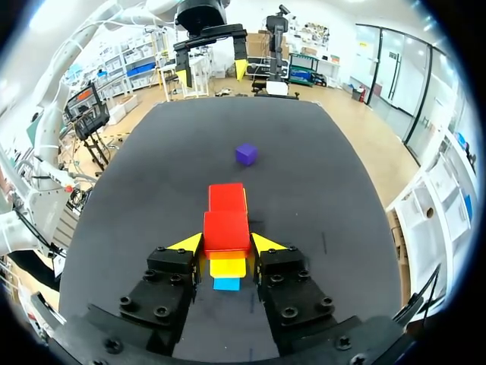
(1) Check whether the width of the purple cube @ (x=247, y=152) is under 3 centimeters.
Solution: No
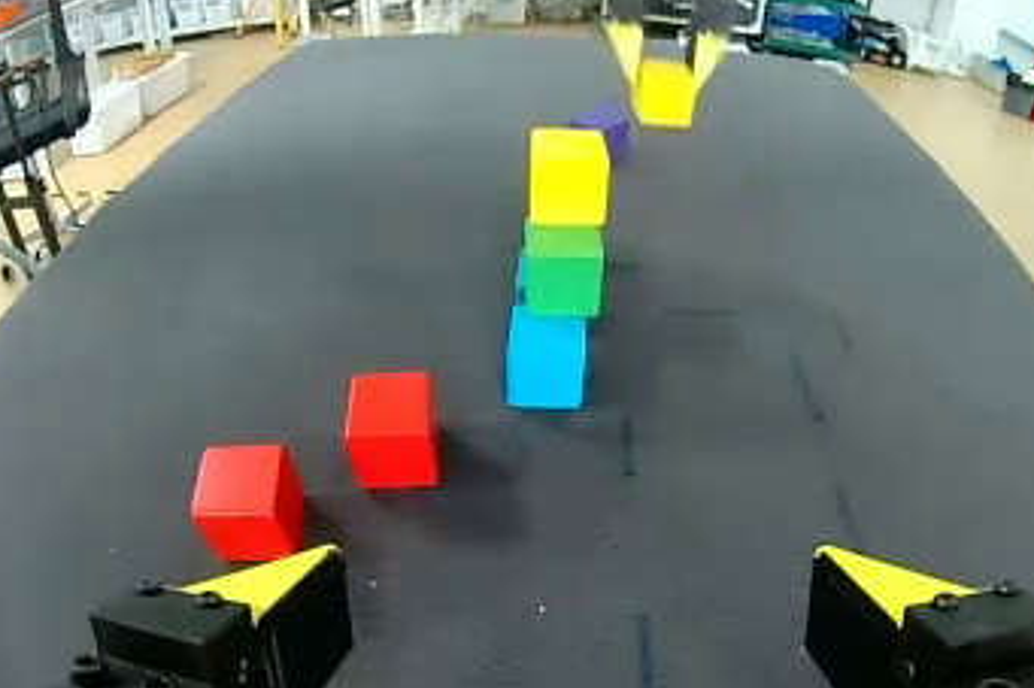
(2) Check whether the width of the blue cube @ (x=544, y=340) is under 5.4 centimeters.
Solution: Yes
